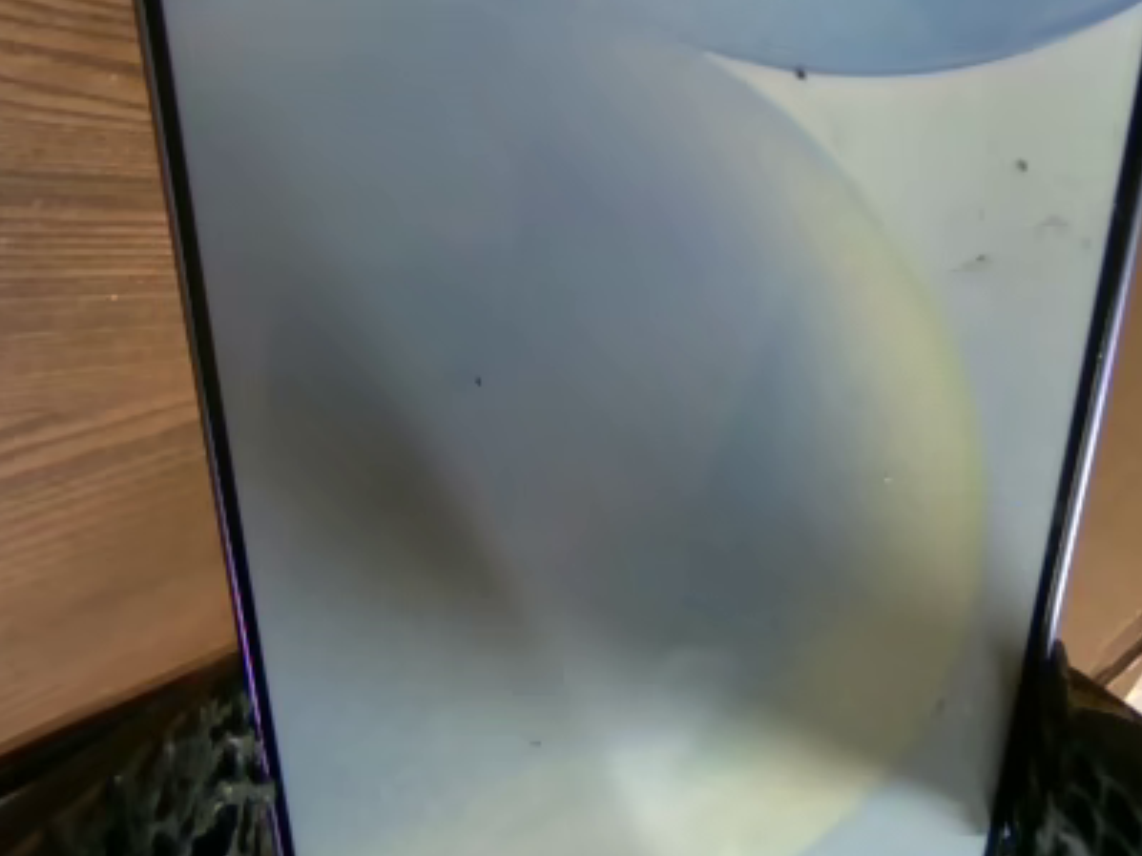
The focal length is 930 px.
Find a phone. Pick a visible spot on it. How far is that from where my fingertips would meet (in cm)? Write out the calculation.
Where the fingertips would meet: pixel (648, 705), depth ≈ 9.5 cm
Phone: pixel (659, 135), depth ≈ 7.2 cm
Ahead = object depth − fingertip depth = 7.2 − 9.5 = -2.3 cm
Right of the fingertips ≈ 0.1 cm
Down from the fingertips ≈ -5.2 cm
Total distance = √(ahead² + right² + down²) = √((-2.3)² + 0.1² + (-5.2)²) = 5.7 cm
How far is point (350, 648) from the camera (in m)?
0.088
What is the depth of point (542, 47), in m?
0.070
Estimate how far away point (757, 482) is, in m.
0.082
